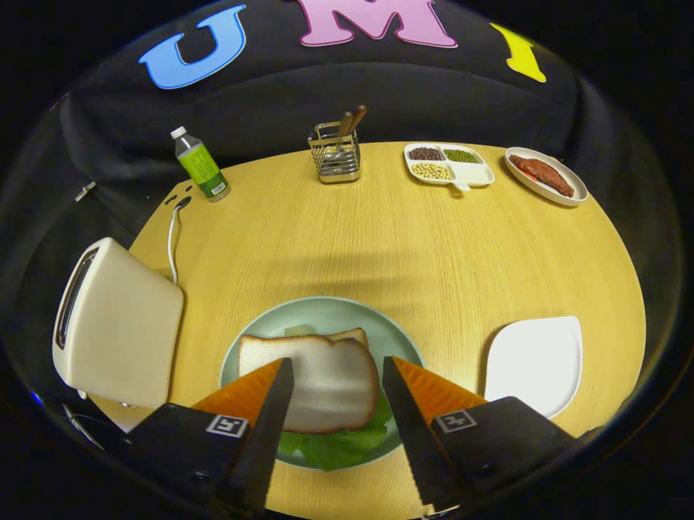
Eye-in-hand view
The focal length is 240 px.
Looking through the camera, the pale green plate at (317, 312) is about 24 cm away.
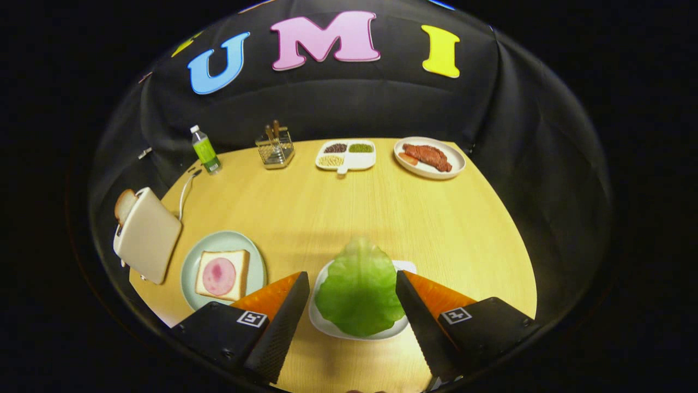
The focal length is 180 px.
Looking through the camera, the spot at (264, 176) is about 46 cm away.
